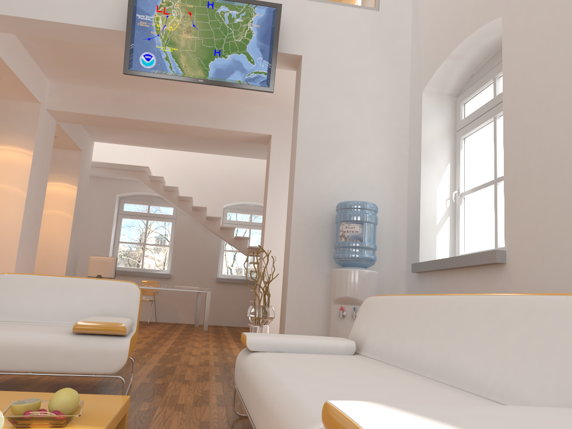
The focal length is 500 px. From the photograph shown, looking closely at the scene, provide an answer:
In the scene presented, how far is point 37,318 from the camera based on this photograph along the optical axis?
9.89 ft

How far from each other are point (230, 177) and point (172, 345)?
578cm

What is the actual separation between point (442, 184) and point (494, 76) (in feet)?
3.37

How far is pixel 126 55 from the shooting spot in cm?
450

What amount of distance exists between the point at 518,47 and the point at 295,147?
7.09 ft

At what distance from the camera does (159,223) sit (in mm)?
12776

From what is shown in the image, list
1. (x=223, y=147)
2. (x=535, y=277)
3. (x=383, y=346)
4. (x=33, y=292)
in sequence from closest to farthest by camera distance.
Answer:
(x=383, y=346)
(x=535, y=277)
(x=33, y=292)
(x=223, y=147)

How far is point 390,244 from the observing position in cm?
471

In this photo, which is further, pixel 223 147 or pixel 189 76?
pixel 223 147

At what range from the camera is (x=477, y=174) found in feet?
15.2

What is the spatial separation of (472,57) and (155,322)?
8.14m

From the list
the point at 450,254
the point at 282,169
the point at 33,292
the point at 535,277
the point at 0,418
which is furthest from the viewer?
the point at 282,169

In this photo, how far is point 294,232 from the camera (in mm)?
4586

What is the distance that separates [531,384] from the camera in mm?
1213

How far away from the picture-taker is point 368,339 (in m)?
2.36

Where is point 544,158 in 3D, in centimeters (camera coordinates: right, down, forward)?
(147, -32, 282)

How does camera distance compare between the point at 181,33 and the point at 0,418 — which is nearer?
the point at 0,418

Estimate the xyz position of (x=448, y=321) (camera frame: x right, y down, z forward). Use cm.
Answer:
(57, 37, 173)

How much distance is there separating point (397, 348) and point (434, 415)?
124 cm

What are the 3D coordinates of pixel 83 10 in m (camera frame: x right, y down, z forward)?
(-1.89, -1.90, 4.62)

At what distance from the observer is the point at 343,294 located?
4.14m

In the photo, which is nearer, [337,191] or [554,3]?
[554,3]

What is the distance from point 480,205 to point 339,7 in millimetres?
2421
